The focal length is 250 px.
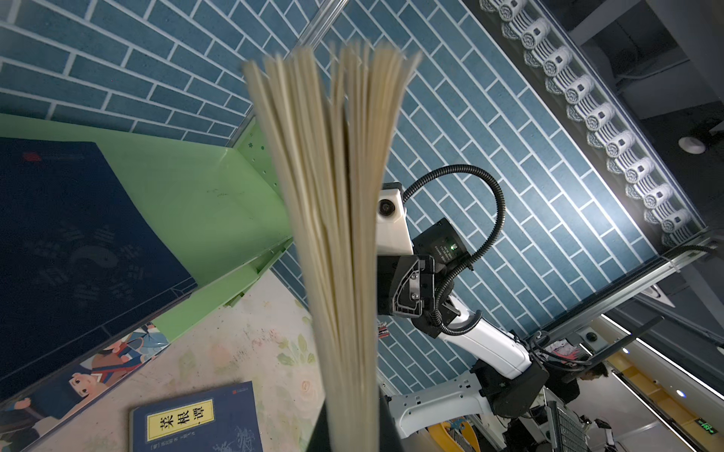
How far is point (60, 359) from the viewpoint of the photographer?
0.13 m

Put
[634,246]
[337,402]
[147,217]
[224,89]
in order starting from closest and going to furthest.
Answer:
[337,402] < [147,217] < [224,89] < [634,246]

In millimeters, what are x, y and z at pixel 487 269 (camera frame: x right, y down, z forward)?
(398, 61, 746)

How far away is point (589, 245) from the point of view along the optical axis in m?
0.68

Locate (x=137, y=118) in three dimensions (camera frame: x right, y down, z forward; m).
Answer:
(-0.418, -0.235, 0.496)

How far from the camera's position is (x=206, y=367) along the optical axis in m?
0.48

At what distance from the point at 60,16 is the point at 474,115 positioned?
755 mm

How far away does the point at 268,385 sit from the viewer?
0.55 meters

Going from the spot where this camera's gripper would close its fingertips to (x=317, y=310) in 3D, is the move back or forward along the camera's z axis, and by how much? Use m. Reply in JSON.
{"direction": "back", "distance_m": 0.034}

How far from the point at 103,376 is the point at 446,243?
0.40 m

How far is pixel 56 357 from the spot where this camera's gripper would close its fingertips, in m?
0.15

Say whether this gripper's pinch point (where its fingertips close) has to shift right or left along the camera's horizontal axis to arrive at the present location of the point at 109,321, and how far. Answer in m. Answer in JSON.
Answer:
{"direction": "left", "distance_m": 0.144}

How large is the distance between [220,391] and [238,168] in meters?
0.37

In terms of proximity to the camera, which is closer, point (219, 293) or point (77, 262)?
point (77, 262)

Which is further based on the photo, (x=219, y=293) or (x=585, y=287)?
(x=585, y=287)

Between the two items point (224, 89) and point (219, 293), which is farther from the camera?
point (224, 89)

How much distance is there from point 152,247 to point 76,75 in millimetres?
389

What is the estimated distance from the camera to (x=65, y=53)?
0.35 meters

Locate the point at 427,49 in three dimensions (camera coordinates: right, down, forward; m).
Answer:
(0.189, -0.466, 0.638)

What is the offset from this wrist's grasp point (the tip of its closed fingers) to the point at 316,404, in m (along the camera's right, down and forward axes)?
(-0.085, 0.304, 0.520)

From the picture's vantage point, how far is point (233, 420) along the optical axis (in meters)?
0.44

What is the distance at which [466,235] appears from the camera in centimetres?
73.2

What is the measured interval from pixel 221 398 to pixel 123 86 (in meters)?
0.53

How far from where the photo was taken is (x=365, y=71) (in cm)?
5.3

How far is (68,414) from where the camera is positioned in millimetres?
214

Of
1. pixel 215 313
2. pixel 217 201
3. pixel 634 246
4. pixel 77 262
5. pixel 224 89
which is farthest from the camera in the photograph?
pixel 634 246

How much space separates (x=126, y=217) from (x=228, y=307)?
45.1 centimetres
